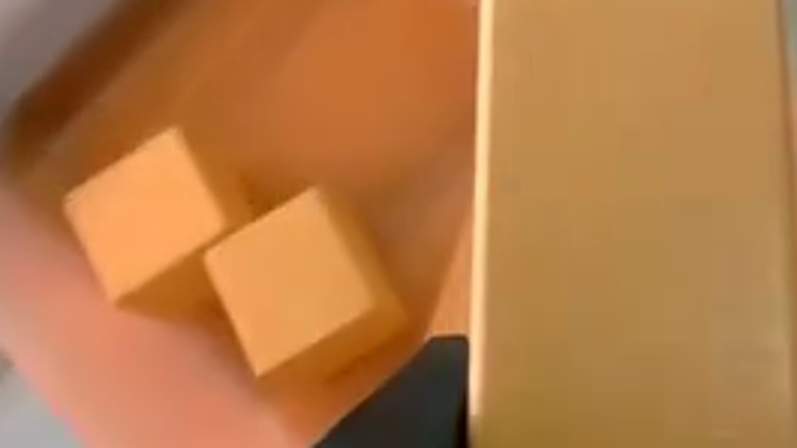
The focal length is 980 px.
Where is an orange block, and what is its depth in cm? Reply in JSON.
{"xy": [163, 199], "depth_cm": 21.7}
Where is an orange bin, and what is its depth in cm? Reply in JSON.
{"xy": [290, 40], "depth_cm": 25.6}
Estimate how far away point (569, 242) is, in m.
0.09
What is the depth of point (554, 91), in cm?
8.9
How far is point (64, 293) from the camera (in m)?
0.23
